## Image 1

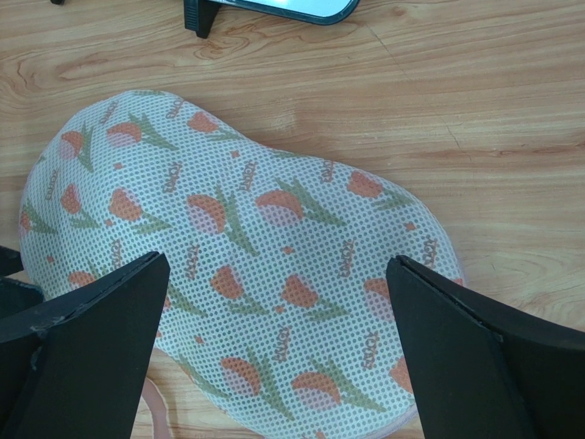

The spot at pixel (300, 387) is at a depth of 24.0 centimeters.
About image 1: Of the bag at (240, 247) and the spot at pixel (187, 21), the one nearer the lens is the bag at (240, 247).
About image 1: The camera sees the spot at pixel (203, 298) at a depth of 24.1 centimeters.
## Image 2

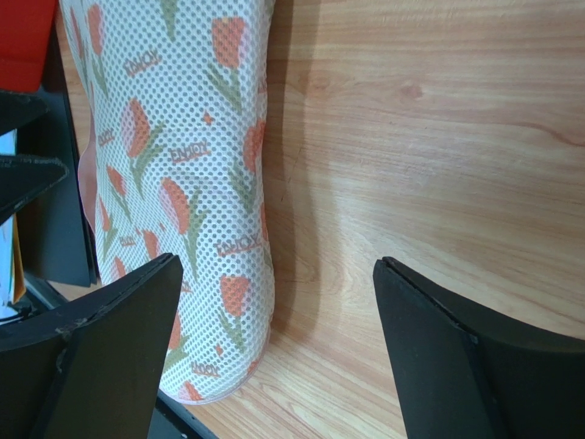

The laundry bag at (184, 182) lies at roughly 18.9 centimeters from the camera.
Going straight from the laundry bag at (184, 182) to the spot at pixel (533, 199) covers 14.6 centimeters.
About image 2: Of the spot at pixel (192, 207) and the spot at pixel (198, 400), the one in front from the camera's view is the spot at pixel (192, 207).
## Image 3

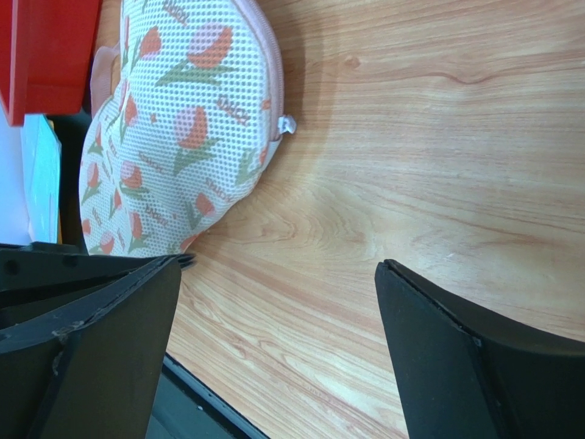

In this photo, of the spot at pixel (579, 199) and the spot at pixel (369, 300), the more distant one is the spot at pixel (369, 300).
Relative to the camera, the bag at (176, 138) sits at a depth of 23.3 centimeters.
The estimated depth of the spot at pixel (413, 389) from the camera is 10.8 centimeters.
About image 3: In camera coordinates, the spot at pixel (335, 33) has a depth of 20.4 centimeters.
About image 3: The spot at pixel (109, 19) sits 39.0 centimeters from the camera.
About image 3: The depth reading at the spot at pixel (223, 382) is 33.2 centimeters.
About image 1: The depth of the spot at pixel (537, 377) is 6.4 centimeters.
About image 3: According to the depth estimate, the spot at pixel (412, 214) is 18.9 centimeters from the camera.
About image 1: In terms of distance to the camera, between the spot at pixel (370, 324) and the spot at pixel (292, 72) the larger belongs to the spot at pixel (292, 72).
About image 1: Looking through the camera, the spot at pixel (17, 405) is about 6.5 centimeters away.
